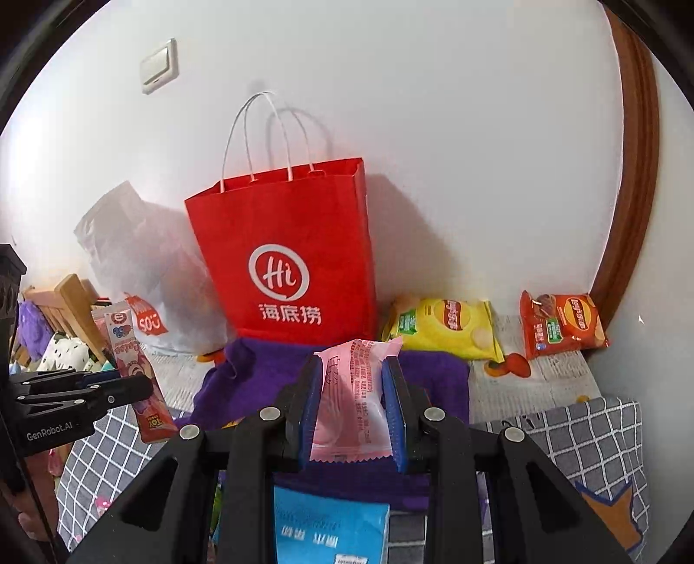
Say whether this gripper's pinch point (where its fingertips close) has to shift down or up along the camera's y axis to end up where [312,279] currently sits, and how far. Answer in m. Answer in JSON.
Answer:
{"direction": "up", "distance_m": 0.056}

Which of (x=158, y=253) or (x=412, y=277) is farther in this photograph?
(x=412, y=277)

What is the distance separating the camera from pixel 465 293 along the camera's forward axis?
43.6 centimetres

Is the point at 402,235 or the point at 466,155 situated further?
the point at 402,235

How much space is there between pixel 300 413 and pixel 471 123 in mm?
377

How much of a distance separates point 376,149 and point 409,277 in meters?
0.210

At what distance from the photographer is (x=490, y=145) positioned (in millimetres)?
291

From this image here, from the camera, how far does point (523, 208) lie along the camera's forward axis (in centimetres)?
33.5

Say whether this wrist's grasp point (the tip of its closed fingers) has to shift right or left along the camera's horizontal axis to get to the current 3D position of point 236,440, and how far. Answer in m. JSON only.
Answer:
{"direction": "left", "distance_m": 0.035}

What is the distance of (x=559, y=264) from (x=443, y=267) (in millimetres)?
230

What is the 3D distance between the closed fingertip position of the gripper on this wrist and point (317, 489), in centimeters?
18.3

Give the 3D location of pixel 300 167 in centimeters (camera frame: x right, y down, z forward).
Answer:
(-7.0, -17.5, 33.0)

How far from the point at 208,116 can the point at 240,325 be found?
342 mm

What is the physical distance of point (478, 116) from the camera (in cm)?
26.9

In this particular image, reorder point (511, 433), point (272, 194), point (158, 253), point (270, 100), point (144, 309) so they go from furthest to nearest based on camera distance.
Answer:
point (144, 309) → point (158, 253) → point (270, 100) → point (272, 194) → point (511, 433)

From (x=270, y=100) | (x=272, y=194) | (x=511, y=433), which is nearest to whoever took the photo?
(x=511, y=433)

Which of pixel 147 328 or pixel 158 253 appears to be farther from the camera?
pixel 147 328

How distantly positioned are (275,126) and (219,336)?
350 millimetres

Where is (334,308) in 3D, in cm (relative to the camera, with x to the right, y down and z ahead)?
(-2.2, 1.7, 34.4)

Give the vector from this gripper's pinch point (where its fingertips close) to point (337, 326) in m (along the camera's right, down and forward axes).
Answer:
(-0.021, 0.005, 0.231)

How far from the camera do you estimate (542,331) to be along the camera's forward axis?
35.2 centimetres

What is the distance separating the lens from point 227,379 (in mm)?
353

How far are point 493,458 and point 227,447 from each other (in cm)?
8.1

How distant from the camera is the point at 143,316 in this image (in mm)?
371

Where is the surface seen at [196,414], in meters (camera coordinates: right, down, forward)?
(-0.207, 0.158, 0.287)

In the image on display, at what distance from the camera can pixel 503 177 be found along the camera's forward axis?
1.032 ft

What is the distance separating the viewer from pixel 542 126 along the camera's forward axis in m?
0.251
